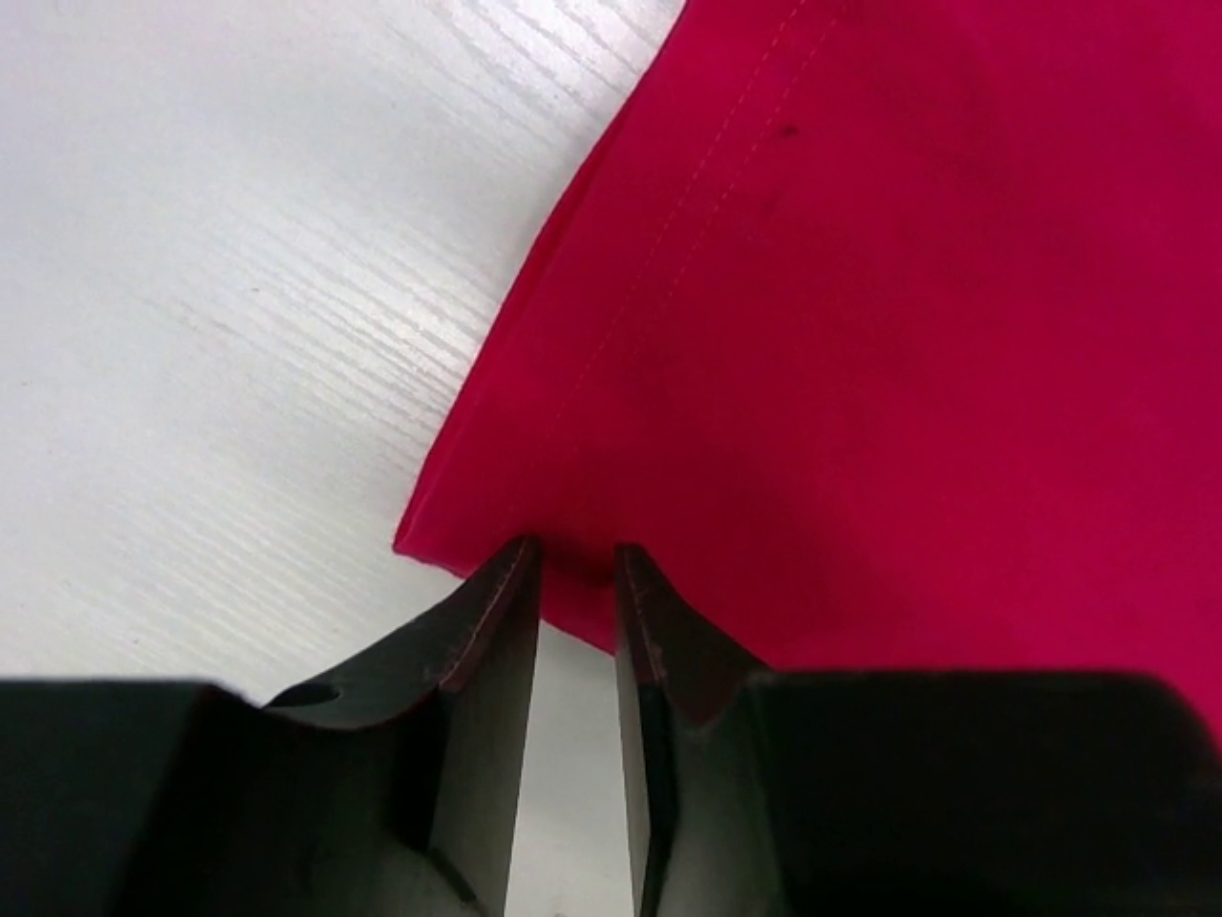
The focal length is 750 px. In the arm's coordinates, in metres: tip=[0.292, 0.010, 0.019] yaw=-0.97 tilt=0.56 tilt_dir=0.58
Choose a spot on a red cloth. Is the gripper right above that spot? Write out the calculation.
Red cloth: pixel (854, 339)
Going straight down, the gripper lands at: (576, 540)
Error right in the picture ≈ 0.052 m
Error up in the picture ≈ 0.043 m
Picture right, in the arm's axes = (cos(yaw), sin(yaw)) = (cos(-0.97), sin(-0.97)) = (0.565, -0.825)
Picture up, in the arm's axes = (-sin(yaw), cos(yaw)) = (0.825, 0.565)
Move = error right × picture right + error up × picture up = 0.052 × (0.565, -0.825) + 0.043 × (0.825, 0.565) = (0.065, -0.019) m
Goal = tip + move = (0.292, 0.010) + (0.065, -0.019) = (0.357, -0.009) m
Distance to move = √(0.065² + (-0.019)²) = 0.068 m
Lined up (within 0.02 m)? 0.068 ≥ 0.02, so no
